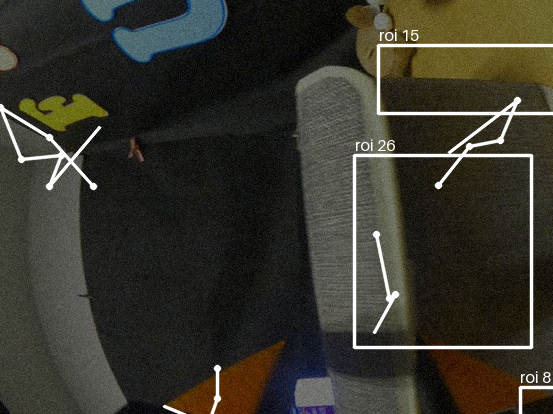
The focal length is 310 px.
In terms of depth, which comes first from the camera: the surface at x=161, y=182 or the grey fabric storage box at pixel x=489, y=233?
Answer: grey fabric storage box at pixel x=489, y=233
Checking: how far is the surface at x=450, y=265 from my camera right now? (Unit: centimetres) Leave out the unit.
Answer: 13
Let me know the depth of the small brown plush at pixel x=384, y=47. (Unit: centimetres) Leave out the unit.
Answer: 40
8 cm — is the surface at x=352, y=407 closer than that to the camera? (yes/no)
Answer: No.
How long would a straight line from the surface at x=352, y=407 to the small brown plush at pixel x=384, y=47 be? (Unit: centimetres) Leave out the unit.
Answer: 50
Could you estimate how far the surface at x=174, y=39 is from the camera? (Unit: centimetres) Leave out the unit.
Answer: 63
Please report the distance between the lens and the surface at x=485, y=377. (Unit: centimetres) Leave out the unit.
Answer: 8
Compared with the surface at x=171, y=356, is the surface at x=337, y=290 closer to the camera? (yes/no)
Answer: Yes.
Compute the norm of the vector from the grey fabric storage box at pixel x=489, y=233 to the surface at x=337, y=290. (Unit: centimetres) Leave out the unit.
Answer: 8
